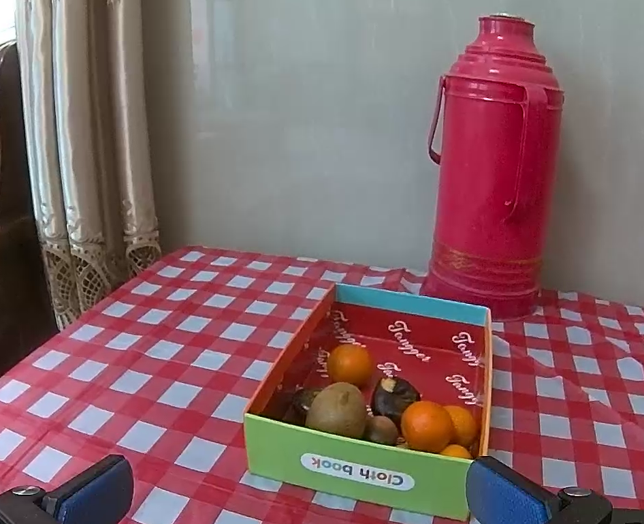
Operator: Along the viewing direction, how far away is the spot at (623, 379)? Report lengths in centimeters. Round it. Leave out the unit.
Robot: 47
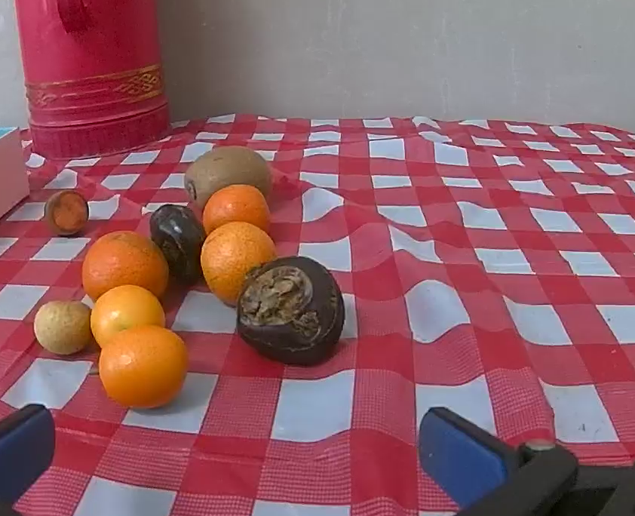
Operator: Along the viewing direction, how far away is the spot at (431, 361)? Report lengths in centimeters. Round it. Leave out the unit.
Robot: 23
